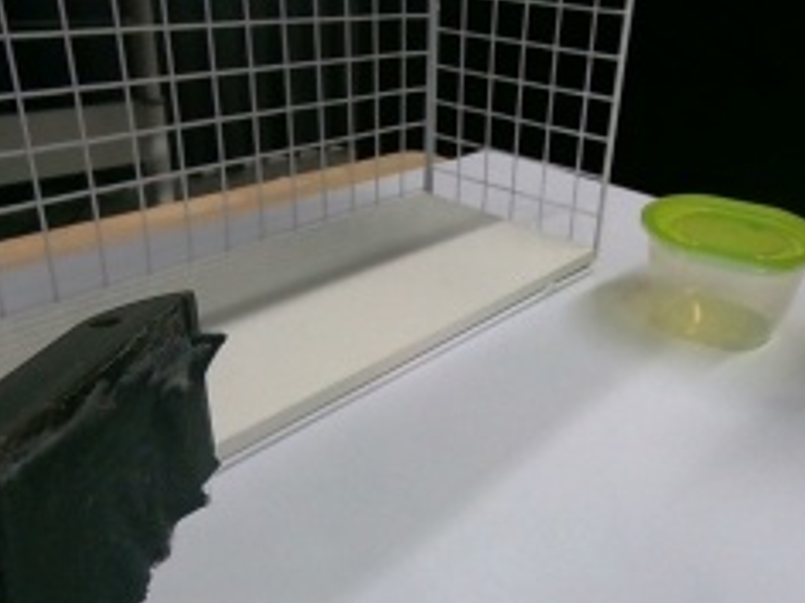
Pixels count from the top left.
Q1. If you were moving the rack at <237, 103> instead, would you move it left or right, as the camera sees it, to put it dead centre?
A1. right

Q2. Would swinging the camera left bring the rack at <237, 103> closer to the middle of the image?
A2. yes

